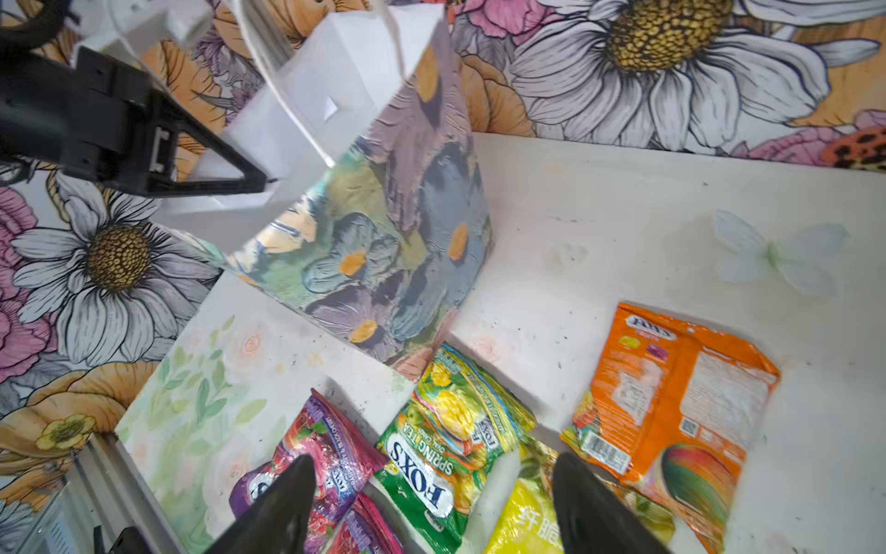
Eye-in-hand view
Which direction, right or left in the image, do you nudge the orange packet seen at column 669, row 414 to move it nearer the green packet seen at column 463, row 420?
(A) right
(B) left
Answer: B
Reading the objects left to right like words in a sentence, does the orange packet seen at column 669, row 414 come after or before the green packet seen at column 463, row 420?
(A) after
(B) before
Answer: A
